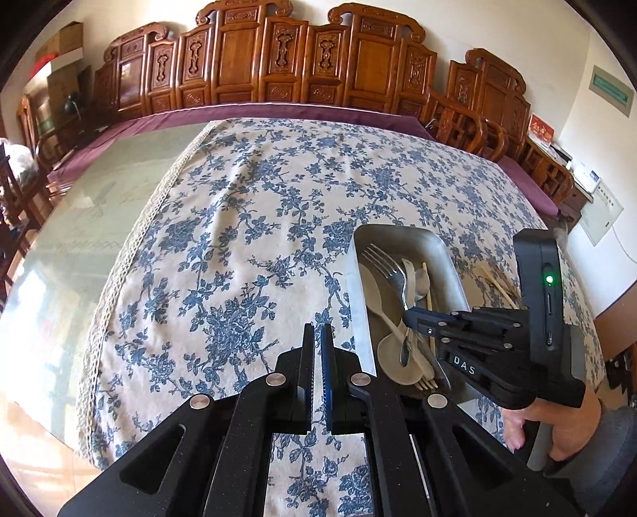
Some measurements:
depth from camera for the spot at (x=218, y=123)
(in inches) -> about 21.5 inches
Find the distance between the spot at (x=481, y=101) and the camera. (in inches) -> about 37.9 inches
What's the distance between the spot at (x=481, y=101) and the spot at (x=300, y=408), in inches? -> about 67.5 inches
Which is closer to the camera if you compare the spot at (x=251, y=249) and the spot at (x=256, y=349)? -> the spot at (x=256, y=349)
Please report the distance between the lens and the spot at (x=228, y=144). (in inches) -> about 18.6 inches
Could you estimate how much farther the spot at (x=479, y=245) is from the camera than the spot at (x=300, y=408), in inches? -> about 11.8 inches
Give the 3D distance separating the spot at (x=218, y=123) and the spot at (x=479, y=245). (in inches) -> about 27.3 inches
